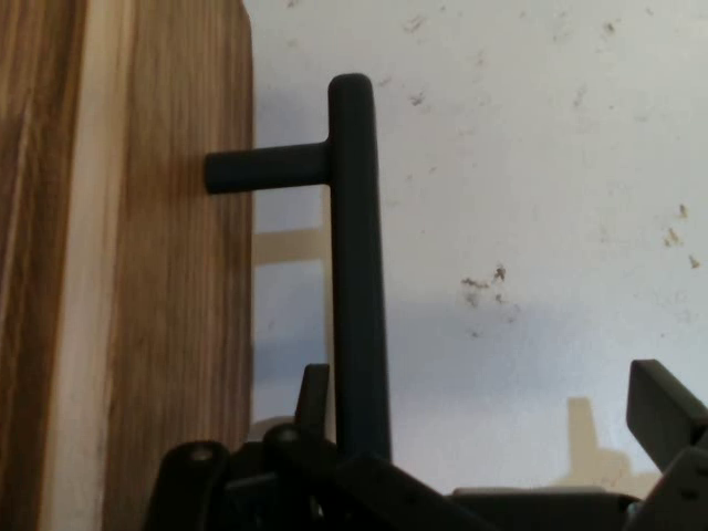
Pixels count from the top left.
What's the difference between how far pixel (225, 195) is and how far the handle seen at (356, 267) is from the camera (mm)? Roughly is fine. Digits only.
40
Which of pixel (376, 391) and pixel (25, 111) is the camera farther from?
pixel (376, 391)
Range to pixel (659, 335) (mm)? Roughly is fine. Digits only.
242
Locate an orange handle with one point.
Not in this picture
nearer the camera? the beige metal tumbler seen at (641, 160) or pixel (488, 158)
No beige metal tumbler in view
